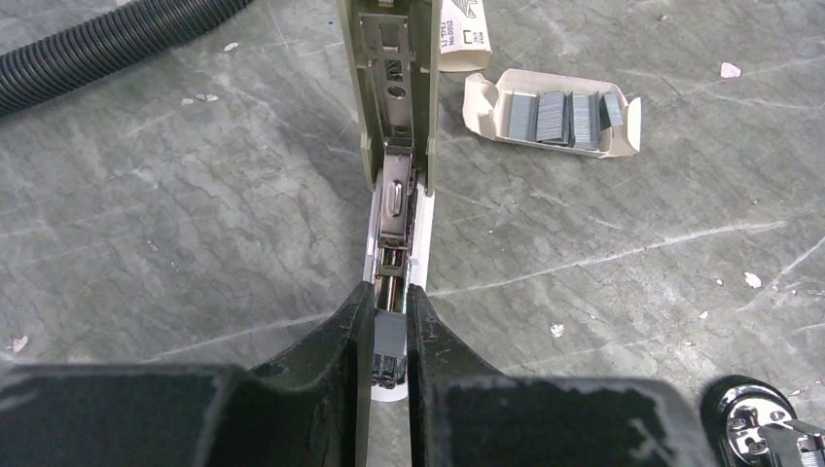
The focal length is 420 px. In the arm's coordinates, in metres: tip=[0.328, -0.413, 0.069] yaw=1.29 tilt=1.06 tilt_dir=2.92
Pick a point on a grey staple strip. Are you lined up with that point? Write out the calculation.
Grey staple strip: at (525, 102)
Spot straight below the gripper: (409, 291)
Offset right in the picture ≈ 0.057 m
Offset up in the picture ≈ 0.094 m
Picture right, in the arm's axes = (cos(yaw), sin(yaw)) = (cos(1.29), sin(1.29)) = (0.277, 0.961)
Picture up, in the arm's axes = (-sin(yaw), cos(yaw)) = (-0.961, 0.277)
Move = offset right · picture right + offset up · picture up = 0.057 · (0.277, 0.961) + 0.094 · (-0.961, 0.277) = (-0.075, 0.081) m
Goal = tip + move = (0.328, -0.413) + (-0.075, 0.081) = (0.253, -0.332) m
Distance to move = √((-0.075)² + 0.081²) = 0.110 m
Lined up (within 0.02 m)? 0.110 ≥ 0.02, so no
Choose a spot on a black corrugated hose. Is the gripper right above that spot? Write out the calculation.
Black corrugated hose: at (70, 58)
Spot straight below the gripper: (409, 291)
Offset right in the picture ≈ -0.170 m
Offset up in the picture ≈ 0.112 m
Picture right, in the arm's axes = (cos(yaw), sin(yaw)) = (cos(1.29), sin(1.29)) = (0.277, 0.961)
Picture up, in the arm's axes = (-sin(yaw), cos(yaw)) = (-0.961, 0.277)
Move = offset right · picture right + offset up · picture up = -0.170 · (0.277, 0.961) + 0.112 · (-0.961, 0.277) = (-0.155, -0.132) m
Goal = tip + move = (0.328, -0.413) + (-0.155, -0.132) = (0.173, -0.545) m
Distance to move = √((-0.155)² + (-0.132)²) = 0.204 m
Lined up (within 0.02 m)? 0.204 ≥ 0.02, so no
